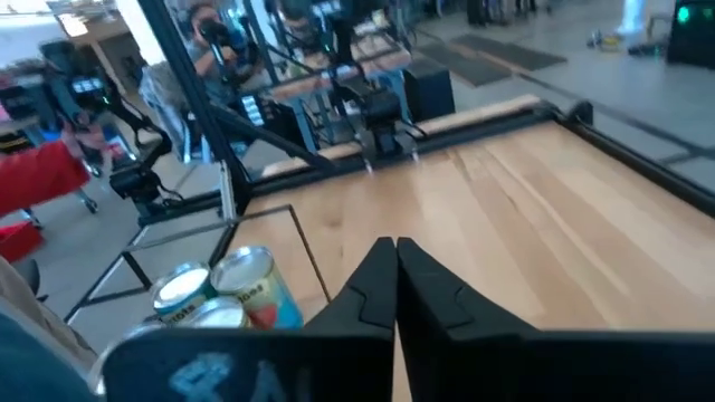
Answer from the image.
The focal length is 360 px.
Work out which of the surface at 692,66 and the tabletop seen at 503,212 is closer to the camera. Return JSON.
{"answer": "tabletop seen at 503,212"}
If I'm looking through this camera, how far away is the surface at 466,125? Answer in centimeters. Return JSON.
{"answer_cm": 86.0}
Okay, the surface at 544,319 versus the surface at 324,209: which one's closer to the camera? Return JSON.
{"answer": "surface at 544,319"}
Tell me the distance from the viewpoint to the surface at 85,235. Answer in centimeters. Return JSON.
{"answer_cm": 300.6}
